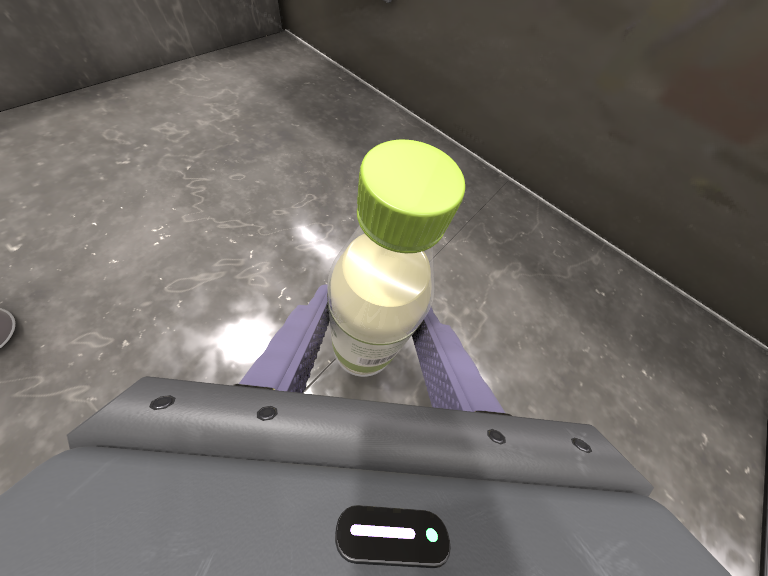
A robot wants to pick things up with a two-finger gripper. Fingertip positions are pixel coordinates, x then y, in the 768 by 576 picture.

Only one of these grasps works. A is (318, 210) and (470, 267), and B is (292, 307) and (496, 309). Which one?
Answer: A

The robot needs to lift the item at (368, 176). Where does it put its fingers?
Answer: [[329, 215], [461, 254]]

